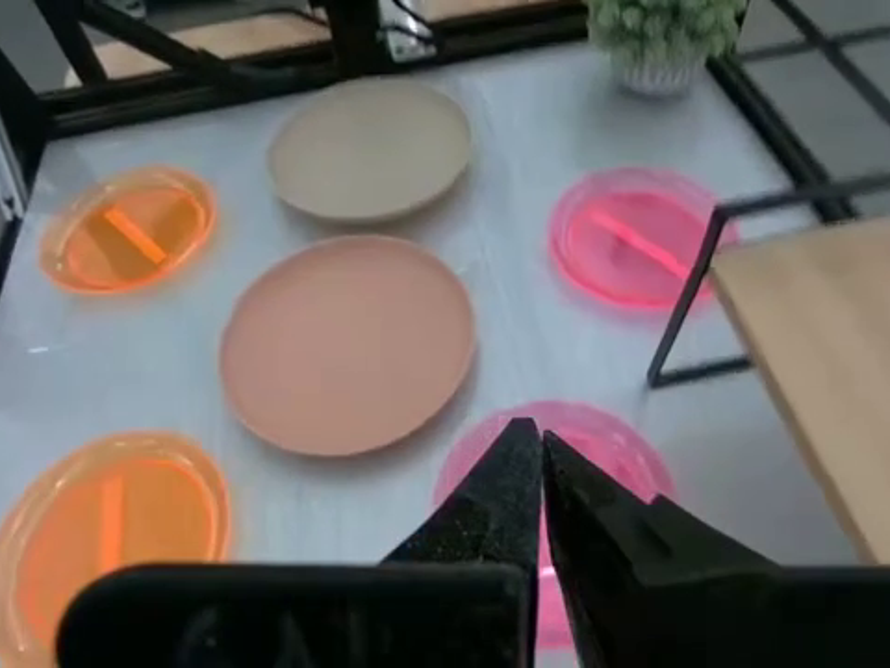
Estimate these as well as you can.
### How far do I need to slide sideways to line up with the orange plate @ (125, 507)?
24.9 centimetres to the left

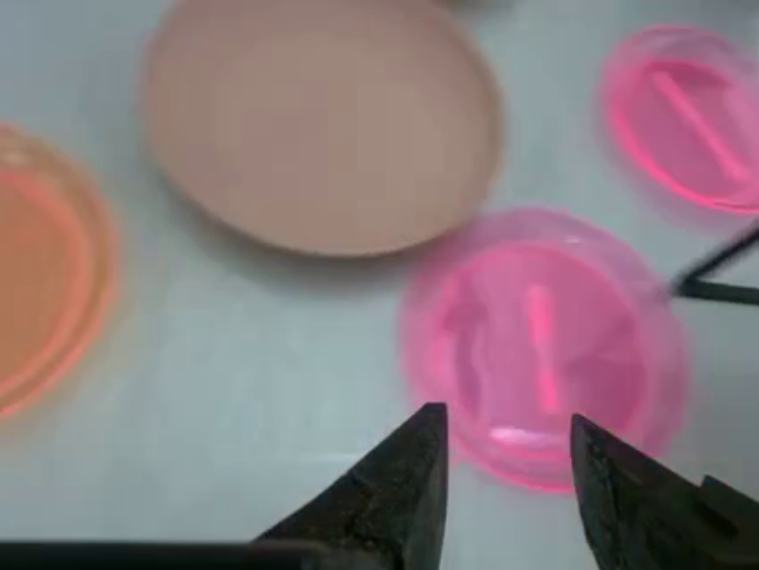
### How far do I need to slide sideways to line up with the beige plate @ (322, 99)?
8.4 centimetres to the left

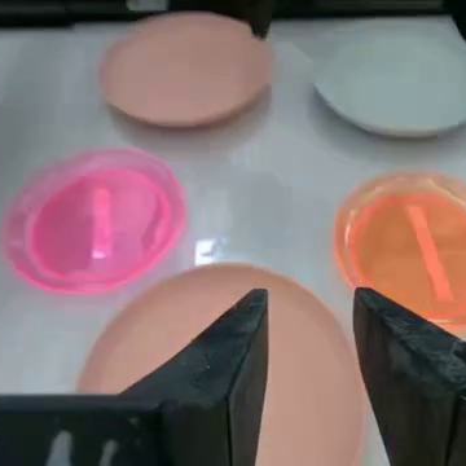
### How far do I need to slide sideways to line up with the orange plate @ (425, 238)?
12.1 centimetres to the right

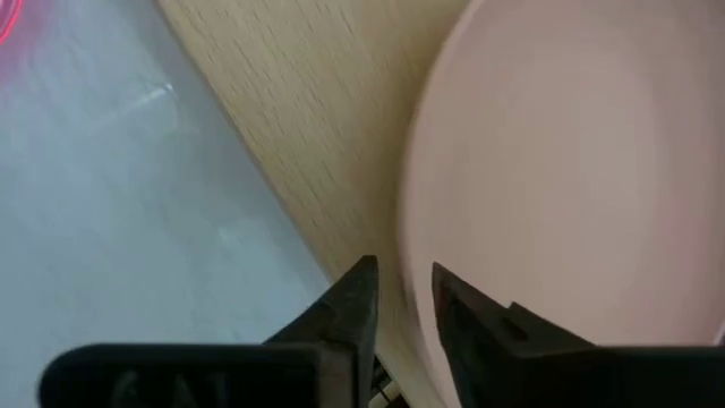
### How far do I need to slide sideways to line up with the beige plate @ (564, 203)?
7.2 centimetres to the right

